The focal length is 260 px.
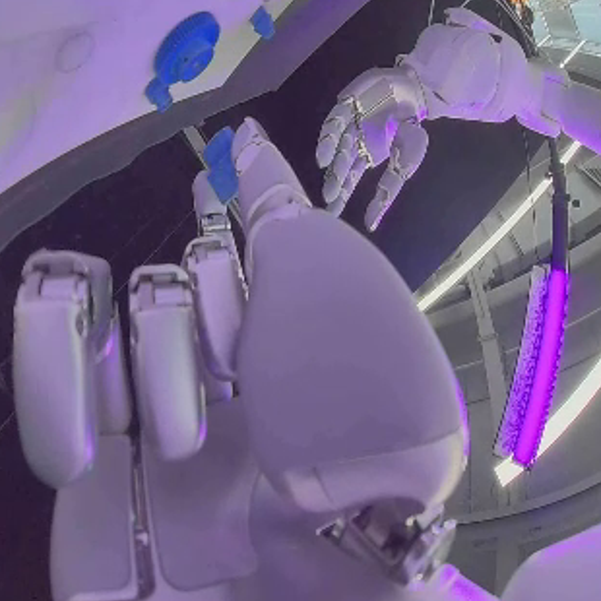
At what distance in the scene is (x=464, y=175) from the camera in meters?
1.15

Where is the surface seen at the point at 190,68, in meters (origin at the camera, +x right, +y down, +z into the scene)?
(-0.086, -0.145, 0.160)

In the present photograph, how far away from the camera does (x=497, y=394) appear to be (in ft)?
6.11

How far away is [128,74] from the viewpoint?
13.3cm

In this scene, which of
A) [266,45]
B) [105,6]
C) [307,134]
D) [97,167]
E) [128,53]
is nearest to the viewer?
[105,6]

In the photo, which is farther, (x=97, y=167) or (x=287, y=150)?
(x=287, y=150)

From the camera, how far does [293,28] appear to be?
1.033 feet

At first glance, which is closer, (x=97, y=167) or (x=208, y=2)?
(x=208, y=2)

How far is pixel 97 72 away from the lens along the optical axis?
0.343 feet

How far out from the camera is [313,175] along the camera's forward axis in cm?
106.4

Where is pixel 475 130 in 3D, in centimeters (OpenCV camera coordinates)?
(90.8, -63.2, 103.8)

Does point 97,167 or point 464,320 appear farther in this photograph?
point 464,320

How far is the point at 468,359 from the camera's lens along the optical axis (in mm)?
2674

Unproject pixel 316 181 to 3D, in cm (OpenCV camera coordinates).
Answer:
(7.5, -40.5, 106.5)

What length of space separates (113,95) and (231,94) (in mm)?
319

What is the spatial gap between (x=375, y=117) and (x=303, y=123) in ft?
2.71

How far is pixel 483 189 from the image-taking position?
1.19 metres

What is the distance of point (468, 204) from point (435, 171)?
0.28 metres

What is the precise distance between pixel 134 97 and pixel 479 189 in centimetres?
155.6

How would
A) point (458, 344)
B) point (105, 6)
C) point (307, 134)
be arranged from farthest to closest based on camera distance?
point (458, 344) → point (307, 134) → point (105, 6)

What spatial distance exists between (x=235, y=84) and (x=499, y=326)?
3.18 m

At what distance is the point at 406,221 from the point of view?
1.23 m

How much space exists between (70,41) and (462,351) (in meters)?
3.42
